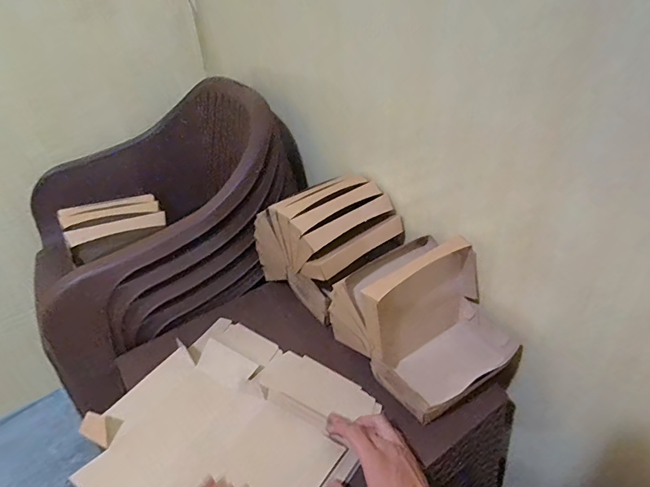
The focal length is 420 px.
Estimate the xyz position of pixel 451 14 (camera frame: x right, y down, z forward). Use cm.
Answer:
(14.9, -26.9, 49.8)

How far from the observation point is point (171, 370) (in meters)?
0.663

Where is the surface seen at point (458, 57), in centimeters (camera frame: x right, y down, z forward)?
(16.1, -22.5, 51.3)

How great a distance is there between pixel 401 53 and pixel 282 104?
16.17 inches

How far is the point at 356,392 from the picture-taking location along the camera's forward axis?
24.20 inches

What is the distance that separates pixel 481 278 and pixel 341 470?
333mm

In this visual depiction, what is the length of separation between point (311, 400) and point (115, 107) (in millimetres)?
1073

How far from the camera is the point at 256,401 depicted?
60.2 cm

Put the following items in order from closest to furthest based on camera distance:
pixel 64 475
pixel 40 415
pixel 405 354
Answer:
pixel 405 354 < pixel 64 475 < pixel 40 415

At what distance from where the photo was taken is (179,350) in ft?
2.245

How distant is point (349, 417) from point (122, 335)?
42.9 centimetres

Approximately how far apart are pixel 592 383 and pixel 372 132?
1.575 ft

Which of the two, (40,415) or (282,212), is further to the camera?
(40,415)

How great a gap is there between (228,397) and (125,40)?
1082 millimetres

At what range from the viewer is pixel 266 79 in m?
0.959

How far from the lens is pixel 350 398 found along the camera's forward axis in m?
0.607

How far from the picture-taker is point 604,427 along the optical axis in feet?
1.845

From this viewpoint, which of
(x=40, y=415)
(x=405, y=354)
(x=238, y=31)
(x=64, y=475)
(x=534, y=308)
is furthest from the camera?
(x=40, y=415)

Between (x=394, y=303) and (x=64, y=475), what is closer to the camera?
(x=394, y=303)

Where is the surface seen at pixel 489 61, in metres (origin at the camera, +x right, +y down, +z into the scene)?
(0.187, -0.207, 0.482)

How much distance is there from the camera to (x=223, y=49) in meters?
1.058

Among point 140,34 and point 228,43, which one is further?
point 140,34

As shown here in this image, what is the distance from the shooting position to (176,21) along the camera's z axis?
1.169 meters
